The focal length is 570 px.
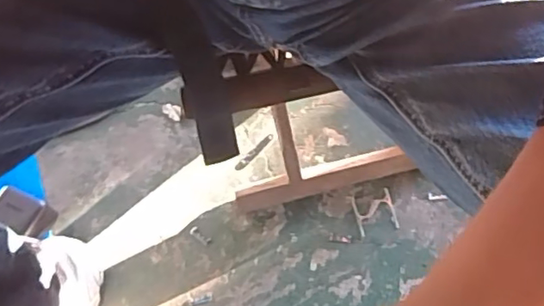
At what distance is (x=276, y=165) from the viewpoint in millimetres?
729

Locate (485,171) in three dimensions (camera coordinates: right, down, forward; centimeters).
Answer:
(11.0, 0.9, 28.4)

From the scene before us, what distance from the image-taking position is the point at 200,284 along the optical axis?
68.1 cm

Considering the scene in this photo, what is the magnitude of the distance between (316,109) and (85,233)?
32.0 centimetres

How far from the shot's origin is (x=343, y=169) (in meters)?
0.705

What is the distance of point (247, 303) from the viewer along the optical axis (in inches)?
26.32

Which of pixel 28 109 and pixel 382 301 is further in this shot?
pixel 382 301

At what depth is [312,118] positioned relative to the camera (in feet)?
2.455

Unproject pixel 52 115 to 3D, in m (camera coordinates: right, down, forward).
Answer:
(-0.134, -0.023, 0.374)

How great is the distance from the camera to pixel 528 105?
276 millimetres

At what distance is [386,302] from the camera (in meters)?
0.657

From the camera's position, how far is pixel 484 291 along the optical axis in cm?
18.3

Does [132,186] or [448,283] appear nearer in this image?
[448,283]

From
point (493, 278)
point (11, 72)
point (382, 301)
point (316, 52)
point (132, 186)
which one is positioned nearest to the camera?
point (493, 278)

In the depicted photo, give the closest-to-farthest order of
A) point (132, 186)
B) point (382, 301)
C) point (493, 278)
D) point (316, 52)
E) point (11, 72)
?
point (493, 278) < point (11, 72) < point (316, 52) < point (382, 301) < point (132, 186)

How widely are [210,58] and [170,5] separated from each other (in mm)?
51

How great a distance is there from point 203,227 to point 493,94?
18.69 inches

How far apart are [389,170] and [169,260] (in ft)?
0.941

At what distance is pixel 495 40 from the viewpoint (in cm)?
30.7

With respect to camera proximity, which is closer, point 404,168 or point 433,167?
point 433,167

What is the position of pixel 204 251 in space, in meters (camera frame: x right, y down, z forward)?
(-0.079, 0.117, 0.693)

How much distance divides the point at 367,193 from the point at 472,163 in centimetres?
41.5

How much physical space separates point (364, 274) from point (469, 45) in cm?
40.7
